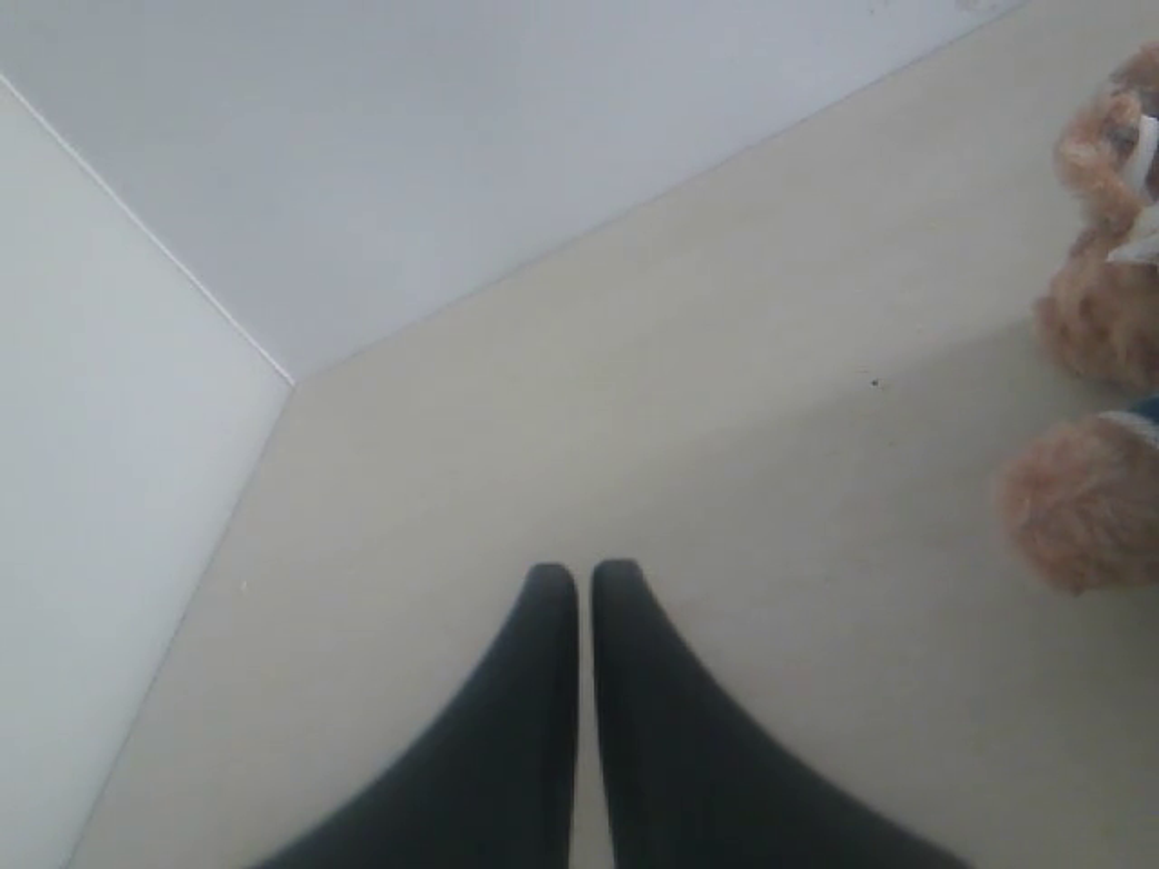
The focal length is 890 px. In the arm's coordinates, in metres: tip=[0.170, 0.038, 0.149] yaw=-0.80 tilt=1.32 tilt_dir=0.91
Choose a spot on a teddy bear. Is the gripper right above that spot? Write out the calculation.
Teddy bear: pixel (1080, 489)
Spot straight below the gripper: below the image
Error right in the image ~ 0.085 m
Error up in the image ~ 0.095 m
Image right, in the arm's axes = (cos(yaw), sin(yaw)) = (cos(-0.80), sin(-0.80)) = (0.697, -0.717)
Image up, in the arm's axes = (-sin(yaw), cos(yaw)) = (0.717, 0.697)
Move = error right * image right + error up * image up = 0.085 * (0.697, -0.717) + 0.095 * (0.717, 0.697) = (0.127, 0.005) m
Target = tip + move = (0.170, 0.038) + (0.127, 0.005) = (0.297, 0.043) m
Length of the move = sqrt(0.127**2 + 0.005**2) = 0.127 m
Lined up (within 0.02 m)? 0.127 >= 0.02, so no
